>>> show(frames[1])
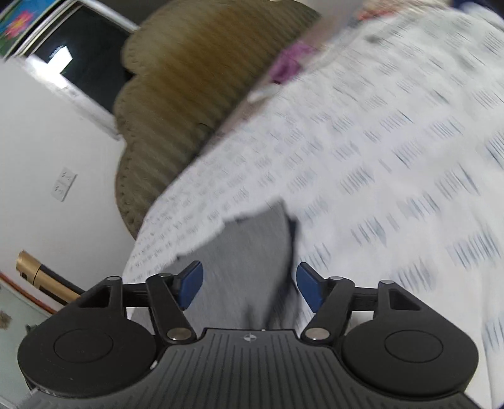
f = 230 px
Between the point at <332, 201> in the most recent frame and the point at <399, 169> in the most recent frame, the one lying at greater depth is the point at <332, 201> in the most recent frame.
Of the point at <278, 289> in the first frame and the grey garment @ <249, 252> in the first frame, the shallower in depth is the point at <278, 289> in the first frame.
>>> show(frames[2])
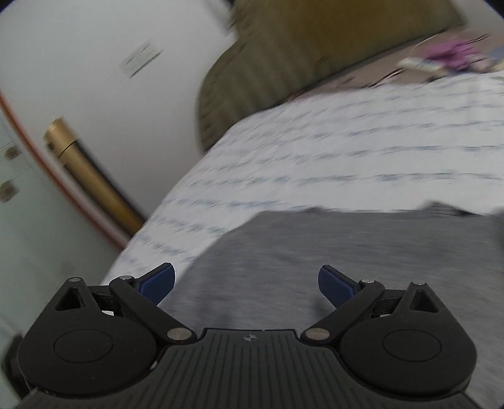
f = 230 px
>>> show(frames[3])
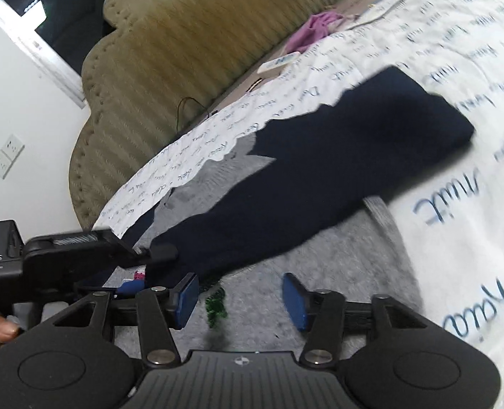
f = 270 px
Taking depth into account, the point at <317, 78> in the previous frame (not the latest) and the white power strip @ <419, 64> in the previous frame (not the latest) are 49.1 cm apart.
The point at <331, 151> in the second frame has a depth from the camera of 42.1 cm.
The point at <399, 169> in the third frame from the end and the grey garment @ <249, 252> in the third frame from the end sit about 22.8 cm from each other.
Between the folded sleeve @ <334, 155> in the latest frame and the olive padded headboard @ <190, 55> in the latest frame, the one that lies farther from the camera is the olive padded headboard.
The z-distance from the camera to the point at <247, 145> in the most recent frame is 36.1 cm.
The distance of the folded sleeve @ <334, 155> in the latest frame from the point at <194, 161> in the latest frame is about 33.6 cm.
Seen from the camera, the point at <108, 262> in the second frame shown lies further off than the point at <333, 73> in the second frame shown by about 22.0 cm.
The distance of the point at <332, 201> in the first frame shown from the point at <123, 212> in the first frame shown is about 116.2 cm.
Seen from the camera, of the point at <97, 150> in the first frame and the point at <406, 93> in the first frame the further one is the point at <97, 150> in the first frame.
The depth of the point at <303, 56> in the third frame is 50.3 cm.
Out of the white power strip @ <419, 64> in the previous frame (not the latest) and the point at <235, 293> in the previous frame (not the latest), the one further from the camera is the white power strip @ <419, 64> in the previous frame (not the latest).
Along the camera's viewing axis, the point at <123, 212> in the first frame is 113.2 cm out.
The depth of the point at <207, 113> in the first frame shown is 120.6 cm.
